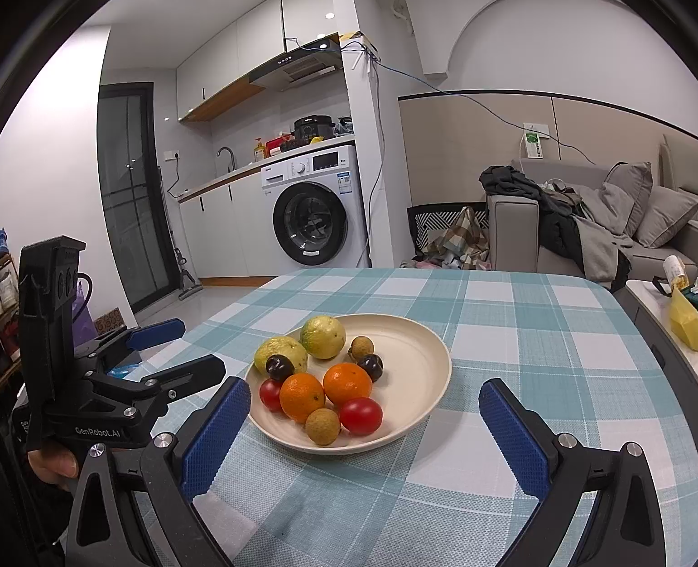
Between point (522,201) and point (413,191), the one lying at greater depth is point (413,191).
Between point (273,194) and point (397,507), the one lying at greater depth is point (273,194).
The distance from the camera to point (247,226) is 7.1 ft.
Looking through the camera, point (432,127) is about 6.7 ft away.
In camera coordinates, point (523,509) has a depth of 0.3 ft.
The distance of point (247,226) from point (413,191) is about 4.8 ft.
